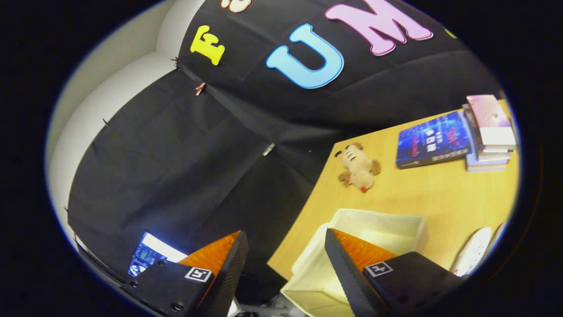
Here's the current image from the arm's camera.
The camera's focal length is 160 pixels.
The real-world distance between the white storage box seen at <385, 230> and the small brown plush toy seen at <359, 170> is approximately twenty-eight centimetres.
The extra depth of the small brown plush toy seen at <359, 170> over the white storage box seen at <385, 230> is twenty-three centimetres.
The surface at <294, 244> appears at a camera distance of fifty-eight centimetres.
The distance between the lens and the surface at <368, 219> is twenty-nine centimetres.
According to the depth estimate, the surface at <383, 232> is thirty-two centimetres from the camera.
